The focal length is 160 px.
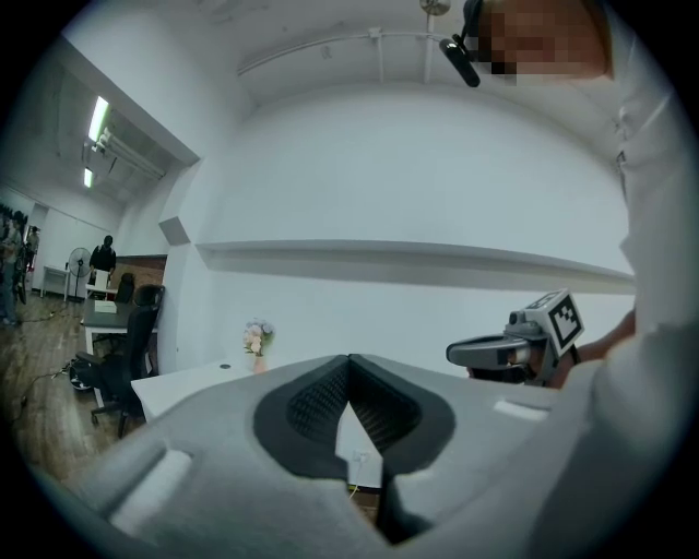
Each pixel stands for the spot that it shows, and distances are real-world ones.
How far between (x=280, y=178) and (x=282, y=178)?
0.054 ft

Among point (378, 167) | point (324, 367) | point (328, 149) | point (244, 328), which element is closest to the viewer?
point (324, 367)

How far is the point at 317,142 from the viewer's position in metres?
0.837

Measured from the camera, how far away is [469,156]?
2.019 feet

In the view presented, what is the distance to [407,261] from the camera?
2.601 feet

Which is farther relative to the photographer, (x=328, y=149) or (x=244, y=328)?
(x=244, y=328)

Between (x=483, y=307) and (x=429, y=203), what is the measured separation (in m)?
0.571

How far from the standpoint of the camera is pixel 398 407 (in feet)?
0.208

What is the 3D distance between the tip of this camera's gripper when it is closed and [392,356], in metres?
0.727

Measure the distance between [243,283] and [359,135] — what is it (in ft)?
3.766

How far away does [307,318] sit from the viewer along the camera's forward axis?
32.96 inches

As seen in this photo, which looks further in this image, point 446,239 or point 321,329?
point 321,329

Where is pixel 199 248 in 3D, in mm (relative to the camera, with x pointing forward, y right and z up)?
(954, -1094, 218)

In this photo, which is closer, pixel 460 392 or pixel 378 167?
pixel 460 392

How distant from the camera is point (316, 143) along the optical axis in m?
0.838

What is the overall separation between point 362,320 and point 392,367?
0.715 m

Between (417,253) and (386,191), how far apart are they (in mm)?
337

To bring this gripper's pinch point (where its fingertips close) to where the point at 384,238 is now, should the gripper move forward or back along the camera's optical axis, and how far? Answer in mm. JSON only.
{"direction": "forward", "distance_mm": 549}

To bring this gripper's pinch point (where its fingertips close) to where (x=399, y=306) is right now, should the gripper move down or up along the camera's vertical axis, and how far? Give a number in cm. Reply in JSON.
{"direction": "down", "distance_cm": 8.2}

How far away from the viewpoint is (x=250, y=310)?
2.989 feet

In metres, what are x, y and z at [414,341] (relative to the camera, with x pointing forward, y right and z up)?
(0.724, 0.311, -0.300)

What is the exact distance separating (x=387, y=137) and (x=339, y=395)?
1.092 meters

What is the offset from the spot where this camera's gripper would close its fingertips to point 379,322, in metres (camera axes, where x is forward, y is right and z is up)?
(0.659, 0.139, -0.161)

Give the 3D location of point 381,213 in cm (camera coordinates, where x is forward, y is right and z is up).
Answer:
(67.7, 14.2, 28.0)

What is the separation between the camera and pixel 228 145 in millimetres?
1052

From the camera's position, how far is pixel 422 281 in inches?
30.13

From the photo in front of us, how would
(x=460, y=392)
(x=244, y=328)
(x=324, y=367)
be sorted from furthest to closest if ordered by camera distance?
(x=244, y=328) → (x=324, y=367) → (x=460, y=392)
